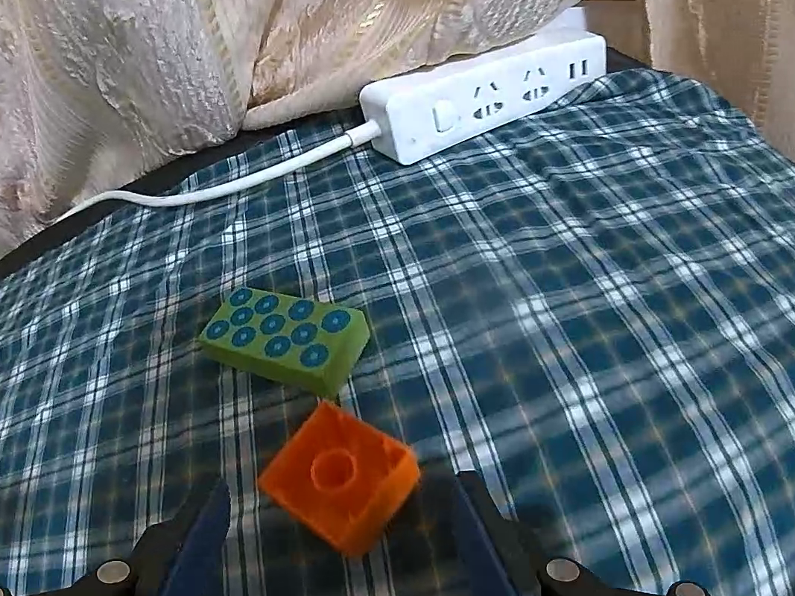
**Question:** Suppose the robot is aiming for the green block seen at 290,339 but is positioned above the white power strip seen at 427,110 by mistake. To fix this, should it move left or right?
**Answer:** left

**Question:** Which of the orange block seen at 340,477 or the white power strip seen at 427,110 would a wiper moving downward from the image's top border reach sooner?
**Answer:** the white power strip

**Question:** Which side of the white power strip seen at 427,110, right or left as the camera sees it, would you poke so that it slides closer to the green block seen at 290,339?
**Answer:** right

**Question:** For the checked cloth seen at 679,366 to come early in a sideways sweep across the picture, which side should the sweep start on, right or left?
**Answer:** right

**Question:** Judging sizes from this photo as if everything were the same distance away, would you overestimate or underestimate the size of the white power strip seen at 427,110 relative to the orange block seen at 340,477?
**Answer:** underestimate

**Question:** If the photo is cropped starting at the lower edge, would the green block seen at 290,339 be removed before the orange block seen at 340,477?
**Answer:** no

